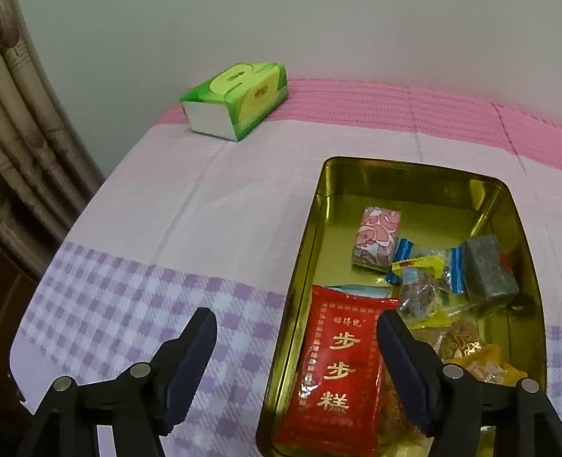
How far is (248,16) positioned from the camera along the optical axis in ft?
1.296

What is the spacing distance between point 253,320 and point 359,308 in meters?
0.082

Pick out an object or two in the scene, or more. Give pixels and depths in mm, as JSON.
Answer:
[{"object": "grey block", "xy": [489, 268], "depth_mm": 178}, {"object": "gold tin", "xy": [332, 210], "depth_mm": 267}, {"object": "green tissue pack", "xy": [236, 99], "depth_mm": 331}, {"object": "red packet", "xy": [337, 374], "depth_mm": 154}, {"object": "pink wrapped block", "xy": [376, 231], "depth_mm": 218}]

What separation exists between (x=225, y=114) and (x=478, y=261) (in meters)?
0.321

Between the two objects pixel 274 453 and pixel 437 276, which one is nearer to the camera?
pixel 274 453

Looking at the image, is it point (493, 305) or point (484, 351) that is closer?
point (484, 351)

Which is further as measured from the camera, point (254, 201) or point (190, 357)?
point (254, 201)

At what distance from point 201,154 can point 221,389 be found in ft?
0.936

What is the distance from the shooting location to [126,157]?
39.7cm

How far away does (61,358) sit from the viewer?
204 mm

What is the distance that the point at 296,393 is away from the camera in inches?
5.89

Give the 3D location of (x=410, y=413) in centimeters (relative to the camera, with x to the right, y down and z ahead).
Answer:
(3.8, 5.5, 6.6)

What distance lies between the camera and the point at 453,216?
0.803 feet

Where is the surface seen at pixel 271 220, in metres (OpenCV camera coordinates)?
(-0.009, -0.007, 0.271)

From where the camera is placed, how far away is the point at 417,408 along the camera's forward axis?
0.207 ft

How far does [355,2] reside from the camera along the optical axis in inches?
13.12

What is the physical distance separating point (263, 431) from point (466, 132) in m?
0.413

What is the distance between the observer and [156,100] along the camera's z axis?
587 millimetres
